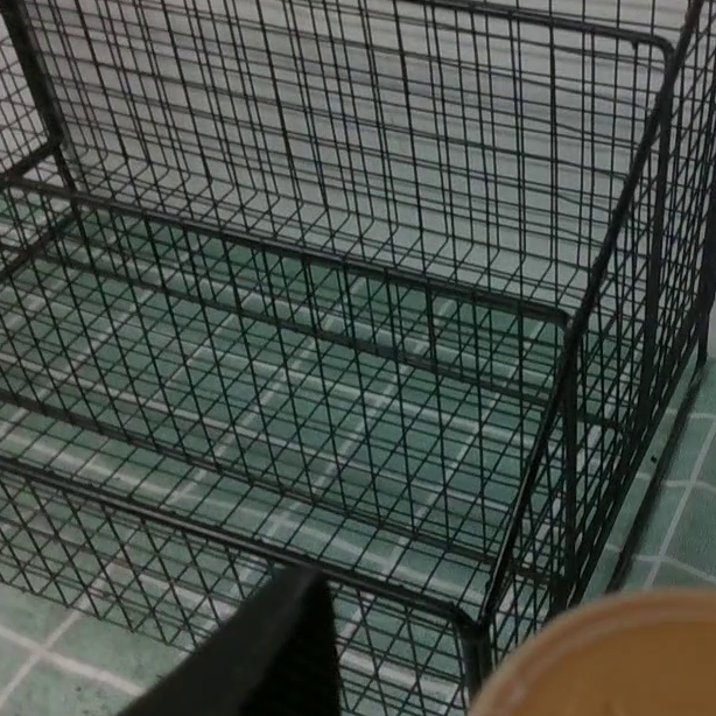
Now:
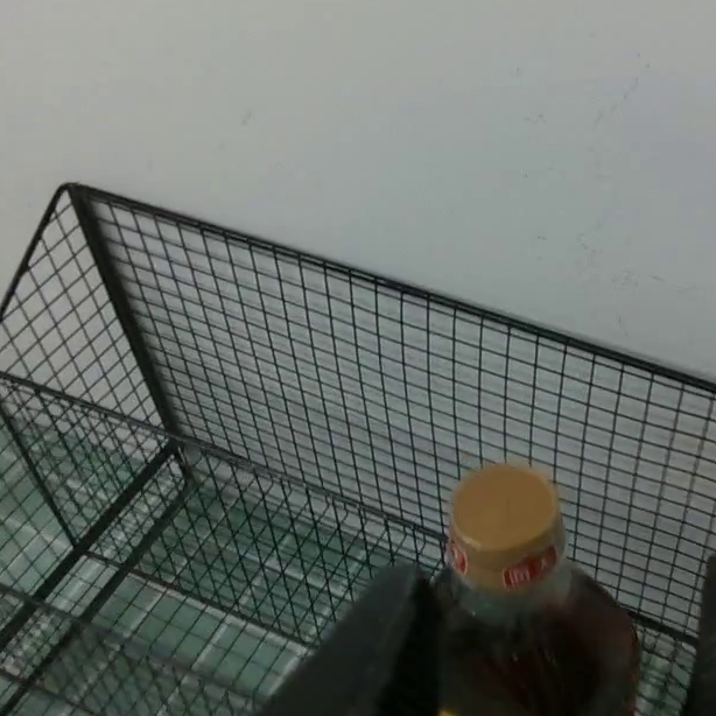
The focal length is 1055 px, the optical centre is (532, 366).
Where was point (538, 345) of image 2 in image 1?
out of view
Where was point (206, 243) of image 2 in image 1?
out of view
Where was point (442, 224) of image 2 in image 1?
out of view
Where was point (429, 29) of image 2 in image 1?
out of view
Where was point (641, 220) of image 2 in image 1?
out of view
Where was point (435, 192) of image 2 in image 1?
out of view
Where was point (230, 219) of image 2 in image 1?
out of view
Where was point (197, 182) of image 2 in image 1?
out of view
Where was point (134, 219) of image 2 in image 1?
out of view
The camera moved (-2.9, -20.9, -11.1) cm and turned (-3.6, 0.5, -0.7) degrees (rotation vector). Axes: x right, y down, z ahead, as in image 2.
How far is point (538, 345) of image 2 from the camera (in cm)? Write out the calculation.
Match in image 1: out of view, so can't triangulate
Depth by eye ≈ 47.6 cm
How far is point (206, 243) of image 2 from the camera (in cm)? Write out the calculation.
Match in image 1: out of view, so can't triangulate
Depth by eye ≈ 51.3 cm
